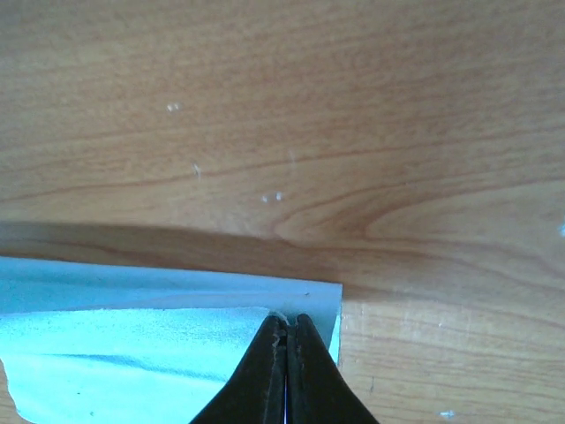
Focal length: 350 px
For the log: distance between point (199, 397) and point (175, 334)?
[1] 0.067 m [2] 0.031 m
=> 2
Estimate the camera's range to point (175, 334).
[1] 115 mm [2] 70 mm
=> 1
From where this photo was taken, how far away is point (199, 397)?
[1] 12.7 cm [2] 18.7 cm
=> 1
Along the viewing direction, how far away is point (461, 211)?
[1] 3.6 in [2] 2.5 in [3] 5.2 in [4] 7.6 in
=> 1
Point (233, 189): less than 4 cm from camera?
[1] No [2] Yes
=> 1
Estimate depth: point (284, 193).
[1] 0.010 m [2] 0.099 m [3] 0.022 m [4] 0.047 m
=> 2
